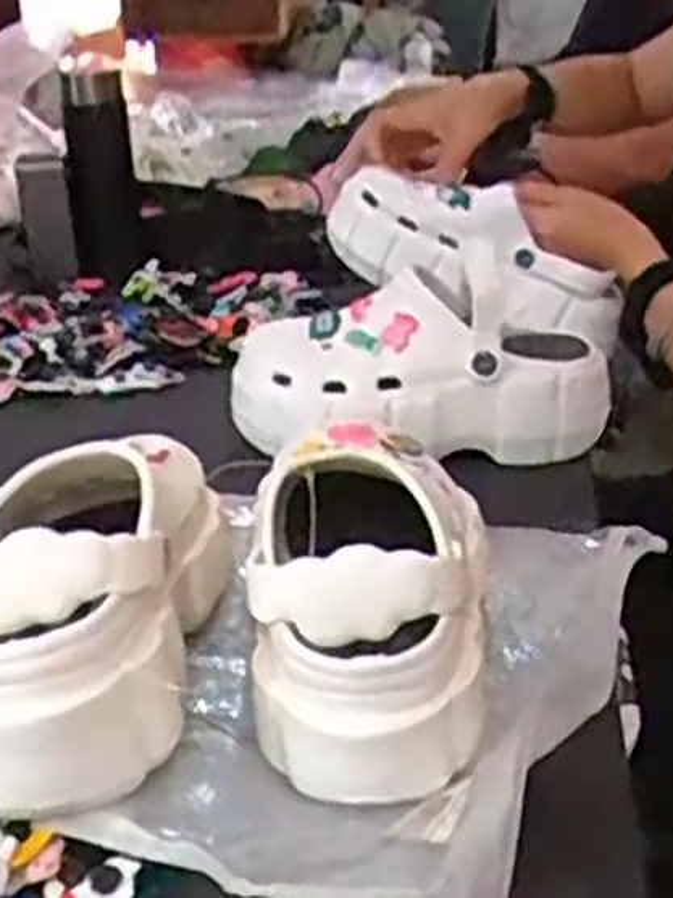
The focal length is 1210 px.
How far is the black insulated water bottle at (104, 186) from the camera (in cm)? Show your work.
Edges: (78, 57), (109, 285)
Actual size ≈ 23.3 cm
Size in pixels = √((109 − 78)² + (285 − 57)²) = 230 px
Depth = focal length × actual size / size in pixels = 1210 × 23.3 / 230 = 122.6 cm
